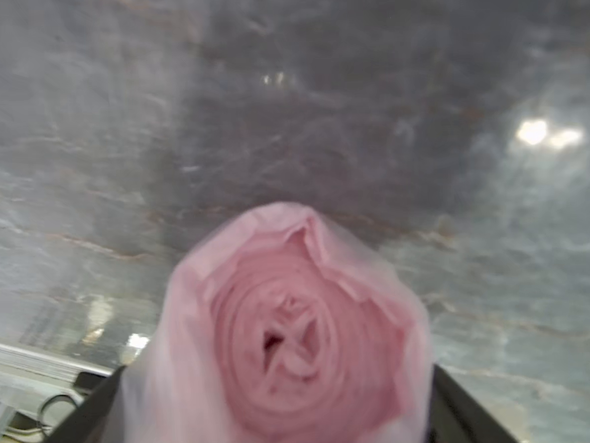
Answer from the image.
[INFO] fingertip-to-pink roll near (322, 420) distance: 37 millimeters.
